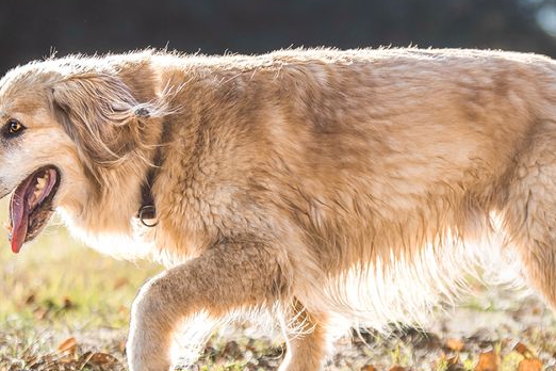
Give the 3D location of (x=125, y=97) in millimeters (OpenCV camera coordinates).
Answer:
(-678, -391, 4242)

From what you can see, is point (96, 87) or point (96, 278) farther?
point (96, 278)

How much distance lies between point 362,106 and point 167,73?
925 mm

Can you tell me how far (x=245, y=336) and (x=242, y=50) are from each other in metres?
22.9

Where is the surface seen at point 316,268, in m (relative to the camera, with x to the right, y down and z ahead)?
(0.17, 0.37, 4.25)

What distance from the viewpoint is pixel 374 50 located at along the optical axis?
4566 mm

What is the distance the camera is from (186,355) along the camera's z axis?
14.8ft

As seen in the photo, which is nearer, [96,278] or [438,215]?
[438,215]

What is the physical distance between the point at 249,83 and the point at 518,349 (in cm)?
224

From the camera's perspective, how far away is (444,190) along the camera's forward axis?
430cm

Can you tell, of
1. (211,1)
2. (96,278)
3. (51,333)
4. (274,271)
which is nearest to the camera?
(274,271)

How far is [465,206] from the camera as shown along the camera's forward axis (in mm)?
4378

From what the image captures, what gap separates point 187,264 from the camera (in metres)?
3.97

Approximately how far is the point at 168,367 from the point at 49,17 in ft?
62.9

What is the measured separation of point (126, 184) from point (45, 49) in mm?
17735

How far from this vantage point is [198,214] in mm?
4146

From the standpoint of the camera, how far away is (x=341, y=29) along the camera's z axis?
30.9 m

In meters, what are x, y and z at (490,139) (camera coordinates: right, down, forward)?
(0.95, -0.21, 4.23)

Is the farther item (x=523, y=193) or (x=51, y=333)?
(x=51, y=333)

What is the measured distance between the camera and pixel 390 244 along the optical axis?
444 cm

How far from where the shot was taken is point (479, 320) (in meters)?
6.15

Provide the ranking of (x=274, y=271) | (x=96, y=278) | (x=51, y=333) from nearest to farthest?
(x=274, y=271)
(x=51, y=333)
(x=96, y=278)

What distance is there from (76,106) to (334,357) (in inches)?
78.7
